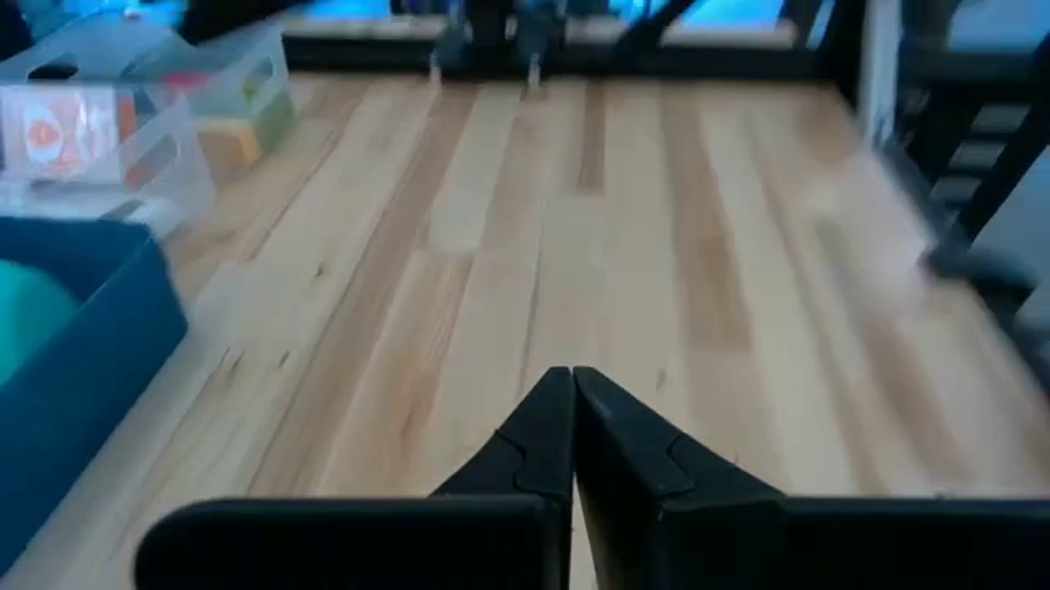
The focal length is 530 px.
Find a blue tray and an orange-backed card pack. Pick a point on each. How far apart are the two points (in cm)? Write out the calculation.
Blue tray: at (71, 392), depth ≈ 24.3 cm
Orange-backed card pack: at (68, 122), depth ≈ 38.0 cm
Gap in the image plane ≈ 21.0 cm
Depth gap = 38.0 - 24.3 = 13.7 cm
Straight-line distance = √(gap in the image plane² + depth gap²) = √(21.0² + 13.7²) = 25.1 cm
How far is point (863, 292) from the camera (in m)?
0.33
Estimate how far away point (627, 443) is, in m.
0.07
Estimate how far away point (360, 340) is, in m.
0.32
